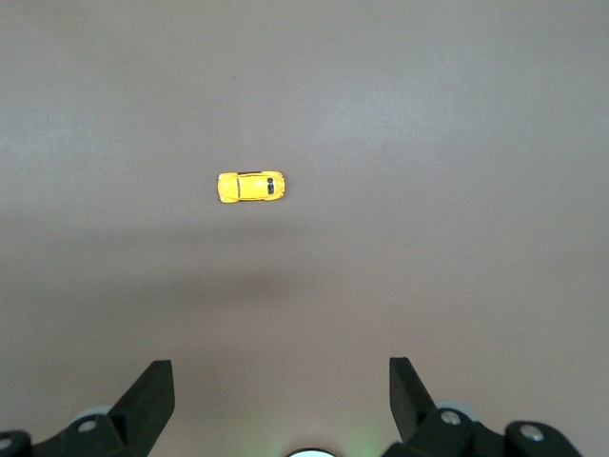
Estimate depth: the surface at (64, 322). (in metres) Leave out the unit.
0.65
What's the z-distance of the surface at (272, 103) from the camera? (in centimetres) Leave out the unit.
58
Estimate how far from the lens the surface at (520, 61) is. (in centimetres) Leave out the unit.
56
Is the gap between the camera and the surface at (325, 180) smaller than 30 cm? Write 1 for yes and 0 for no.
0
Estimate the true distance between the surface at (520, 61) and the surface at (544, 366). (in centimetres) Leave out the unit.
51
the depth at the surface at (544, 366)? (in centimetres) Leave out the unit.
64
